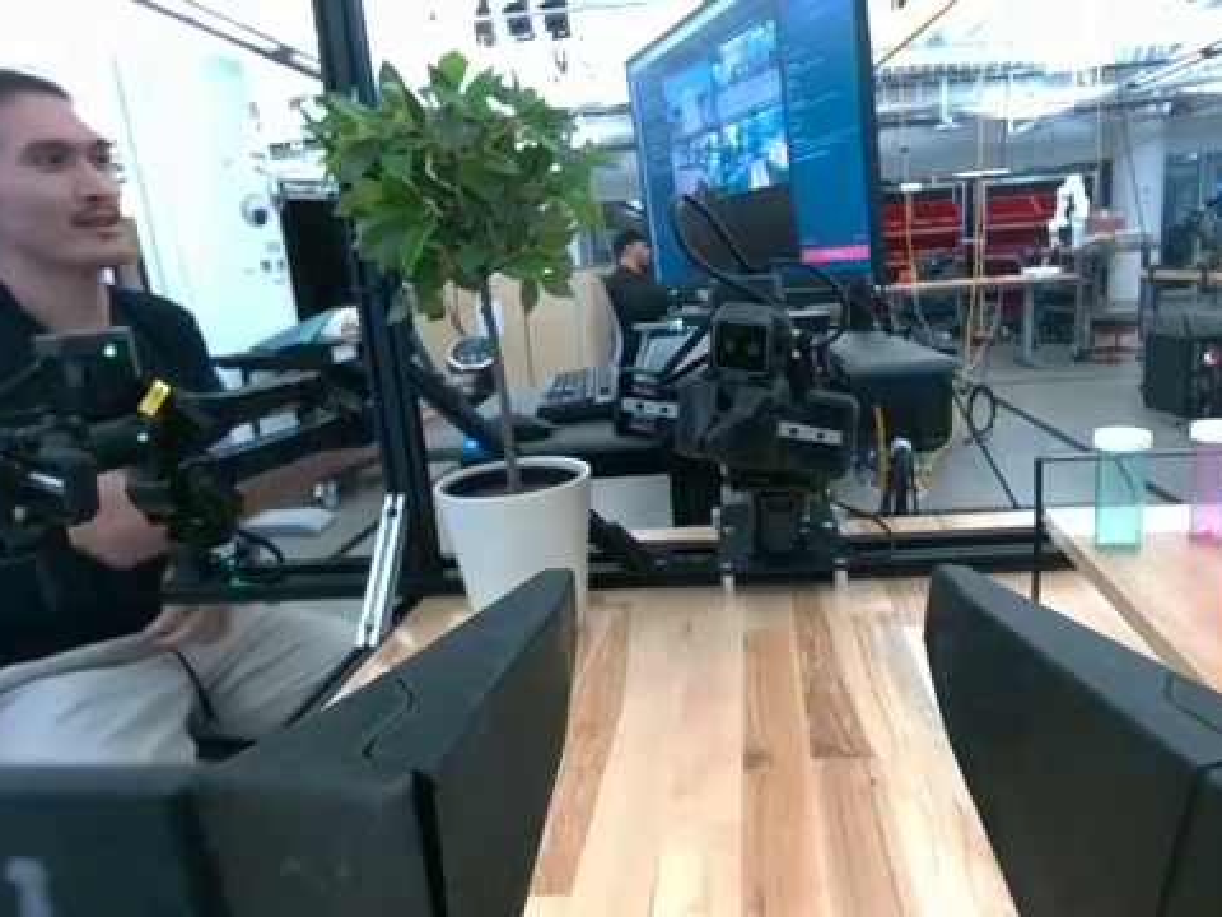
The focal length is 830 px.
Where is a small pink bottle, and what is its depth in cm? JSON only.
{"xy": [1218, 436], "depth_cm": 42.0}
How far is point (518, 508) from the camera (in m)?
0.65
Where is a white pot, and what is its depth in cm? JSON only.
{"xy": [518, 533], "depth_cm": 66.1}
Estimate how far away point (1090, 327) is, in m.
4.91
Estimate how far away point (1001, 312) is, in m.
4.95
